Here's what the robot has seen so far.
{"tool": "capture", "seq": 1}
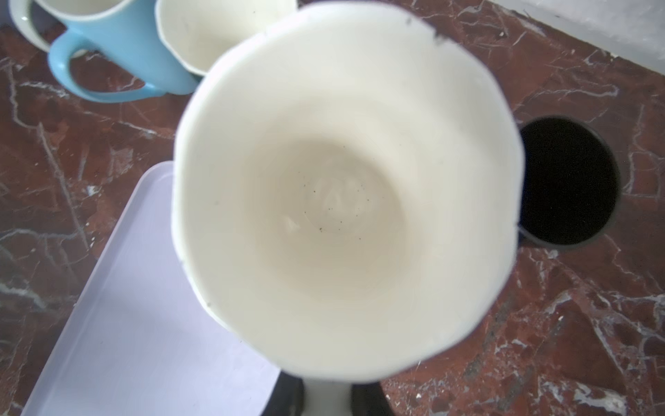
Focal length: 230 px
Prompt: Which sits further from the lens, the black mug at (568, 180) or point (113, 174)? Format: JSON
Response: {"result": "point (113, 174)"}

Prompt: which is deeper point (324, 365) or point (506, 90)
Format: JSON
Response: {"result": "point (506, 90)"}

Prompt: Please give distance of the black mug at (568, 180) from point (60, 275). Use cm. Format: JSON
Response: {"result_cm": 45.9}

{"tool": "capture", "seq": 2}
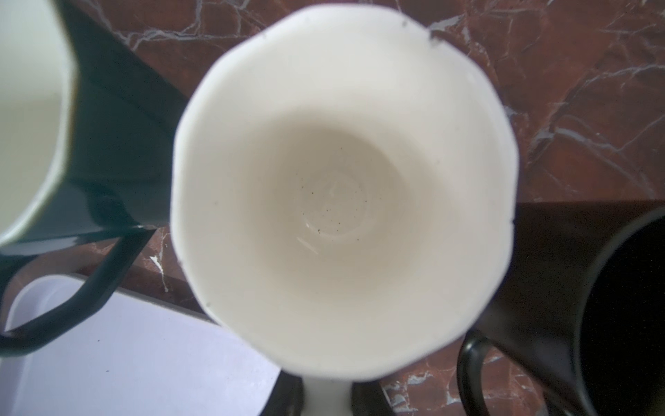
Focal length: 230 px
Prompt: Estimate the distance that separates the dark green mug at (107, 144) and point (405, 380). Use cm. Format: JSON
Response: {"result_cm": 20.8}

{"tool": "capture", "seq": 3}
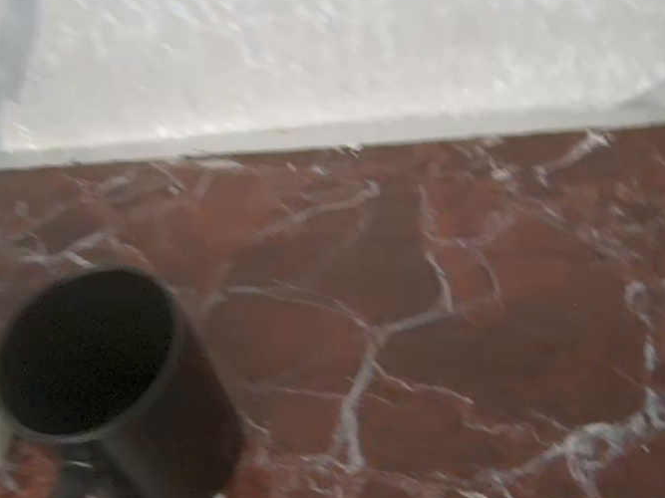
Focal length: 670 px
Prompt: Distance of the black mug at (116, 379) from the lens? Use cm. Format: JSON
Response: {"result_cm": 33.8}

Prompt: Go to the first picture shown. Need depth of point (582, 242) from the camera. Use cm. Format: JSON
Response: {"result_cm": 14.7}

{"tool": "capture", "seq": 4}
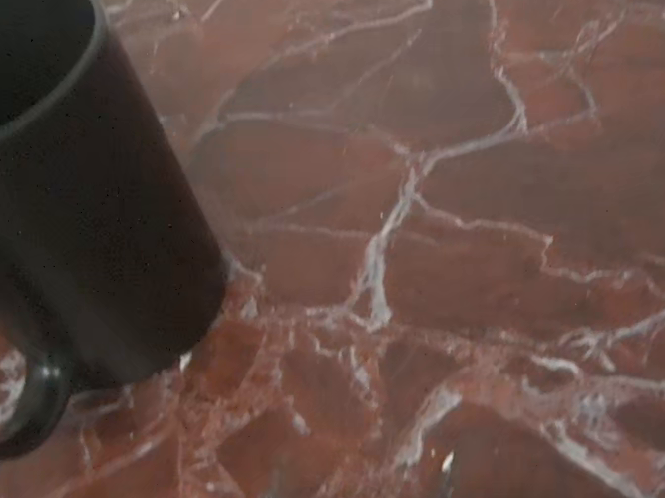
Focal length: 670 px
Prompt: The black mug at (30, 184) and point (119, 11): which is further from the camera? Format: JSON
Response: {"result": "point (119, 11)"}

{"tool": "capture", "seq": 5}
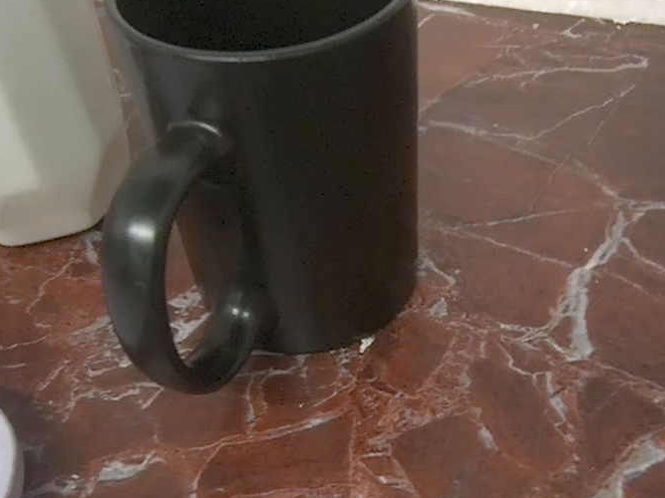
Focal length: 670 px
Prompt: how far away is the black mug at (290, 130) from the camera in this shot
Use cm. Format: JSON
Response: {"result_cm": 17.4}

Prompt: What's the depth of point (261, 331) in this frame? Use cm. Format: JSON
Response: {"result_cm": 21.1}

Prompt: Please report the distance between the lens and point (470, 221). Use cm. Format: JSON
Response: {"result_cm": 26.5}

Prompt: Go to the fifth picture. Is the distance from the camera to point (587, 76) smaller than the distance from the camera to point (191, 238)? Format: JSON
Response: {"result": false}

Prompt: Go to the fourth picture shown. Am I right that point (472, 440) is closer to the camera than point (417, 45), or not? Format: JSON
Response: {"result": true}

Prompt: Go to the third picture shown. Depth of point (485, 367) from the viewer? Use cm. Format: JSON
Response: {"result_cm": 36.2}

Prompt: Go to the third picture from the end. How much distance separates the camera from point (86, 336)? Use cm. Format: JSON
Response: {"result_cm": 32.4}

